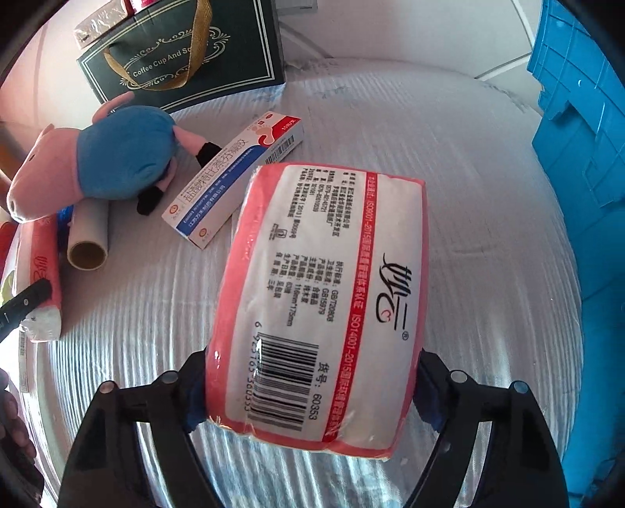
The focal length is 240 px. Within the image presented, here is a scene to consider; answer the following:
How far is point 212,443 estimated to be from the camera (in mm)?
115

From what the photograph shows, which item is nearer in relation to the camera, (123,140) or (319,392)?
(319,392)

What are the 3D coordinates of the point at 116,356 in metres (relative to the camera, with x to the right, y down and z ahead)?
(-0.158, 0.074, 0.137)

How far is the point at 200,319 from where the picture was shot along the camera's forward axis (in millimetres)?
147

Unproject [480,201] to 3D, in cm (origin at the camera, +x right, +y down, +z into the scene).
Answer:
(14.9, -5.5, 16.9)

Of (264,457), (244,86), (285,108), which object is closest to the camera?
(264,457)

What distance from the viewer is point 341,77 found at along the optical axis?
0.844 ft

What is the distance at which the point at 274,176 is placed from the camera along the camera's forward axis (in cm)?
10.1

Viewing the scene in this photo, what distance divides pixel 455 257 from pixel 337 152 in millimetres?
130

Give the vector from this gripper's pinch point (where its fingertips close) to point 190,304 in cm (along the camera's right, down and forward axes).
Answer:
(-8.6, -0.9, 2.1)

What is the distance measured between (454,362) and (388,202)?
11.2cm

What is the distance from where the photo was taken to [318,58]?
0.964 ft

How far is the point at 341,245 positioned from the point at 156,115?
199 mm

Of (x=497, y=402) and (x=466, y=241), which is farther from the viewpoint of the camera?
(x=466, y=241)

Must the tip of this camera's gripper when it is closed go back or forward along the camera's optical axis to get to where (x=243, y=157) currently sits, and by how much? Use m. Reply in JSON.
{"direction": "forward", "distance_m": 0.037}

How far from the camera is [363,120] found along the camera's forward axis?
21.2 centimetres

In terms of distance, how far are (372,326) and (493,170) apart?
0.764ft

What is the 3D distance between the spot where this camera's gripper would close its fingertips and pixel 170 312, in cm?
10.4

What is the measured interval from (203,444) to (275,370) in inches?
4.37

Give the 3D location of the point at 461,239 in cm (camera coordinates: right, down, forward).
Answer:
(11.3, -1.9, 15.7)

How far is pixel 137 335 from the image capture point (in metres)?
0.144

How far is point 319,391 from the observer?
7.0 cm

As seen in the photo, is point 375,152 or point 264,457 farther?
point 375,152

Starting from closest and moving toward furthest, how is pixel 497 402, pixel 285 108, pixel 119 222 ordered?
pixel 497 402
pixel 119 222
pixel 285 108

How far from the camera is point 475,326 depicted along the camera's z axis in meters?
0.132

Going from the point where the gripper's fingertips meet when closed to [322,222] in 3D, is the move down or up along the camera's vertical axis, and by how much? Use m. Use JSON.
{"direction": "up", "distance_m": 0.053}

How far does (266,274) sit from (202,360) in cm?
4.4
